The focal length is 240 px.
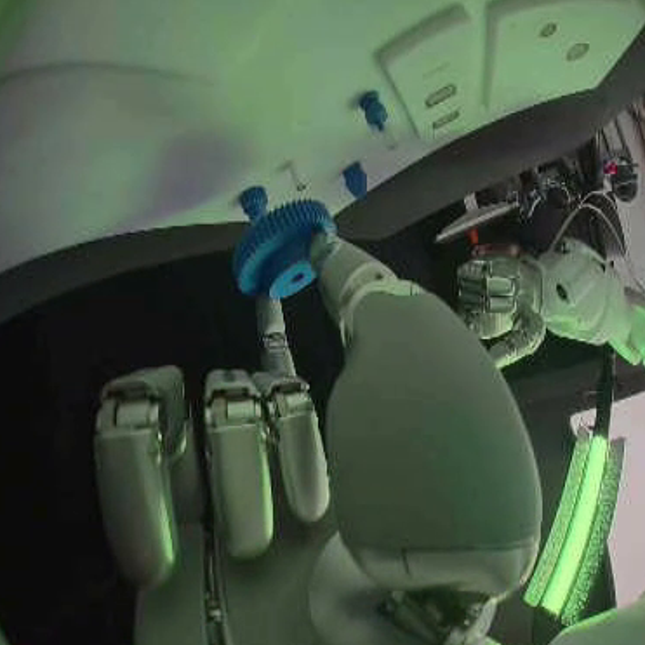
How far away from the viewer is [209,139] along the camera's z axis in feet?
0.351

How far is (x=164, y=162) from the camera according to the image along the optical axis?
0.334 ft

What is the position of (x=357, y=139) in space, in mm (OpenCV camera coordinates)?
(27, -120, 170)

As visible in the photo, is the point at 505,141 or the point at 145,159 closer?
the point at 145,159

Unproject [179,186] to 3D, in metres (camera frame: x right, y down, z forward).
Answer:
(-0.091, -0.071, 0.127)

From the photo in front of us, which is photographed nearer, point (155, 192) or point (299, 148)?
point (155, 192)

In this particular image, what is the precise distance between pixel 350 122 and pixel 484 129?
0.581 ft

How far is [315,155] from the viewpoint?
0.561 feet

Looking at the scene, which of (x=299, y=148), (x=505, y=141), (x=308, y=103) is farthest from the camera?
(x=505, y=141)

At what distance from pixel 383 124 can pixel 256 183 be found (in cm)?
10.0

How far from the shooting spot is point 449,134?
0.621 ft

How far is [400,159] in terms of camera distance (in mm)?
226

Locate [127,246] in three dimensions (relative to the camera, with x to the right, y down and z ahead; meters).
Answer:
(-0.159, -0.053, 0.151)

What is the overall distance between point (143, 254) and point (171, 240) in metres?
0.029

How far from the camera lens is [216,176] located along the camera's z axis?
5.45 inches

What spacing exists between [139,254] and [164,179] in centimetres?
9.5

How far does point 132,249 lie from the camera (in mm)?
161

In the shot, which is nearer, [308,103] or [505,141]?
[308,103]

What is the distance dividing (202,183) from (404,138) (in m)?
0.174

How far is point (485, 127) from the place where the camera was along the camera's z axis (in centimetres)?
18.9

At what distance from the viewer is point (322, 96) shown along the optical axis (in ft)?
0.374

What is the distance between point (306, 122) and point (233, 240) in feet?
0.534

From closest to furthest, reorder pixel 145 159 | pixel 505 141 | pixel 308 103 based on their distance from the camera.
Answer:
pixel 145 159, pixel 308 103, pixel 505 141
